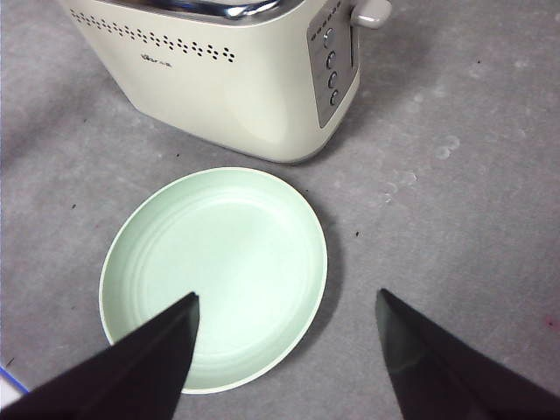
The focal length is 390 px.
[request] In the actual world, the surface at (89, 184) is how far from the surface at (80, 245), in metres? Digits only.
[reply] 0.076
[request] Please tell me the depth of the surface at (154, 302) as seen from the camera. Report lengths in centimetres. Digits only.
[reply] 35.4
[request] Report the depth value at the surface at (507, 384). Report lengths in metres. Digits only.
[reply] 0.072
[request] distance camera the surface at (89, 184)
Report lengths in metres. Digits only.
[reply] 0.441
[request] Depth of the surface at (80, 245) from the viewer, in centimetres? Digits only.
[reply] 40.3
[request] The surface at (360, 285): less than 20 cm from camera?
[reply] No.
